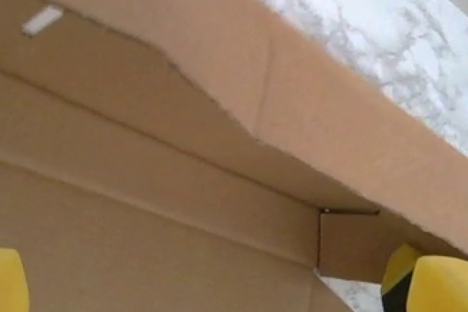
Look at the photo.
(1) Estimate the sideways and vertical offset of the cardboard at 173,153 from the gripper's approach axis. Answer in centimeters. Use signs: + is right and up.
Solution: -3.1, -12.8
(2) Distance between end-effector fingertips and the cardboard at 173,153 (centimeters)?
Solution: 26.3
